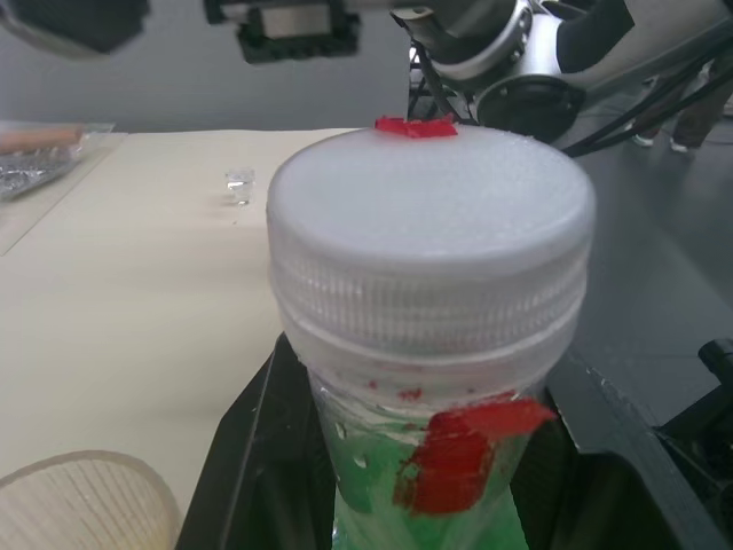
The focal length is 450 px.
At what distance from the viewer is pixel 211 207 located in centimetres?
44.3

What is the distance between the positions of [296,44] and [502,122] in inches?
7.50

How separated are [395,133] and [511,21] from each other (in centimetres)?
23.3

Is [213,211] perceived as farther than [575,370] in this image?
Yes

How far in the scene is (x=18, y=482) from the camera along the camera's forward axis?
13.3 cm

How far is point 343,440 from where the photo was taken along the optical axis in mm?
63

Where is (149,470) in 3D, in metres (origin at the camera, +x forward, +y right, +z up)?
(0.139, -0.067, -0.060)

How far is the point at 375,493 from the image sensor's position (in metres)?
0.065

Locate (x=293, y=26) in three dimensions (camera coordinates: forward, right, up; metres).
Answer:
(0.133, -0.022, 0.074)

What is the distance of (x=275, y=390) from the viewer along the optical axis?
64 millimetres

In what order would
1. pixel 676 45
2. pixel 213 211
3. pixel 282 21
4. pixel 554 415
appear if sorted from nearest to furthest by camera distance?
pixel 554 415 < pixel 282 21 < pixel 676 45 < pixel 213 211

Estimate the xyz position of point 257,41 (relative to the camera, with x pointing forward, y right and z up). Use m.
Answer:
(0.134, -0.033, 0.070)

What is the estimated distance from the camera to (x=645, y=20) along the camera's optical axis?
23.3 centimetres

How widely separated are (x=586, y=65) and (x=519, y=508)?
0.269 meters

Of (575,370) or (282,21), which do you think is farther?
(282,21)

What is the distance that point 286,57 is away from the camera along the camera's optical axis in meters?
0.139

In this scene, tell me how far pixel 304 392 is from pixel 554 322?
3.5 centimetres

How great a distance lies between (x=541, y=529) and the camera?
6.6 cm

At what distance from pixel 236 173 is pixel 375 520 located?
436 mm

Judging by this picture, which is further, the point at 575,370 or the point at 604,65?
the point at 604,65

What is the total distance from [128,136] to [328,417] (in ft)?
2.109

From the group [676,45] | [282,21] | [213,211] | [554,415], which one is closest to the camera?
[554,415]

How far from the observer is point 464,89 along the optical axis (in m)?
0.284
